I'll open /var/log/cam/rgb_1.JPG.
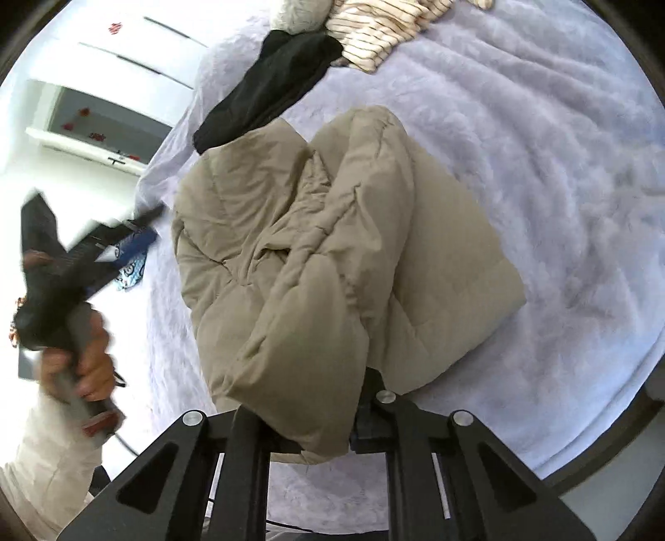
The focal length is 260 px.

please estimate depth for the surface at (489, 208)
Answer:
About 16.8 centimeters.
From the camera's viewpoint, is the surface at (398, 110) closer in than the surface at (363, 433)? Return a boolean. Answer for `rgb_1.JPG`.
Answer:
False
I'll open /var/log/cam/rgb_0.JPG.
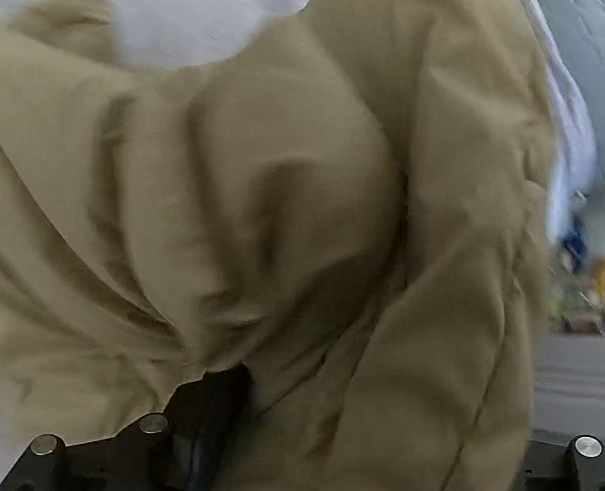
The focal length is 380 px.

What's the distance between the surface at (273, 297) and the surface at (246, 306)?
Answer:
About 0.7 centimeters.
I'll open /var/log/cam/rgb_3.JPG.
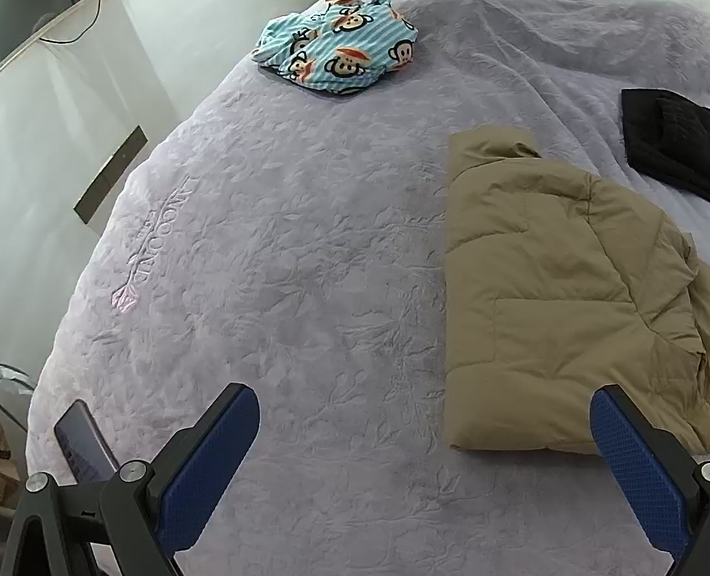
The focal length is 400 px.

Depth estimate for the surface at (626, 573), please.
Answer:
About 24.7 centimeters.
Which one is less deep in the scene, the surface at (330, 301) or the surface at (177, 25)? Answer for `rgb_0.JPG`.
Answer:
The surface at (330, 301).
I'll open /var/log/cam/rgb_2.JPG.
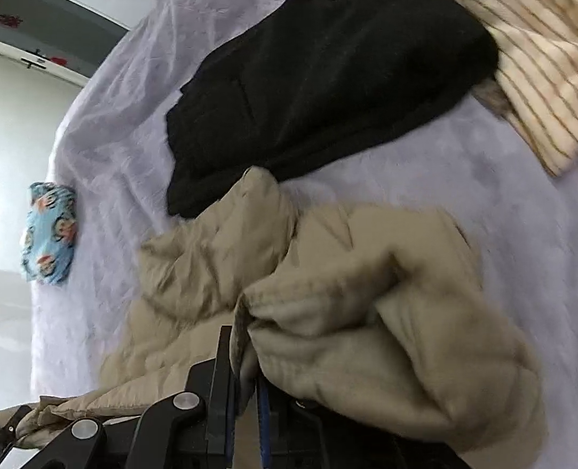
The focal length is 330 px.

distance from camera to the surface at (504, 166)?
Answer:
About 26.2 centimeters.
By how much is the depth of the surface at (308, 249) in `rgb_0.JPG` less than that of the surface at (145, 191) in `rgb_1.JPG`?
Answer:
62.7 centimeters.
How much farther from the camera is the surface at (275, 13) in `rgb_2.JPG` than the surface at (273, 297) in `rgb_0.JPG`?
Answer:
33.1 centimeters.
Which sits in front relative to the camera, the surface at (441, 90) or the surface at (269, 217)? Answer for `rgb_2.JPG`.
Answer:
The surface at (441, 90).
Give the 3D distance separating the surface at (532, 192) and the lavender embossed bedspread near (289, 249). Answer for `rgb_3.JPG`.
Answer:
About 30.4 centimeters.
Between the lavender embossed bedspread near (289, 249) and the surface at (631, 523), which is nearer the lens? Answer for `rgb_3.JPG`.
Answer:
The surface at (631, 523).
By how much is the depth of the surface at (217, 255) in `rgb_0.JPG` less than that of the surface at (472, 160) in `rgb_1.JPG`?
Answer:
9.0 centimeters.
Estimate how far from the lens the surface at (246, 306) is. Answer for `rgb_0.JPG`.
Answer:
About 9.0 centimeters.
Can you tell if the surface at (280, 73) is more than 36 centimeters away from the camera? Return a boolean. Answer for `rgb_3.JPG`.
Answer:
True
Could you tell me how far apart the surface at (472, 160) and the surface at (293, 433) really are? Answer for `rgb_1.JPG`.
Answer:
About 23.6 centimeters.
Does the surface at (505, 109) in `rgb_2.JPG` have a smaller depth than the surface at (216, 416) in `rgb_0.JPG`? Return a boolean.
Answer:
False
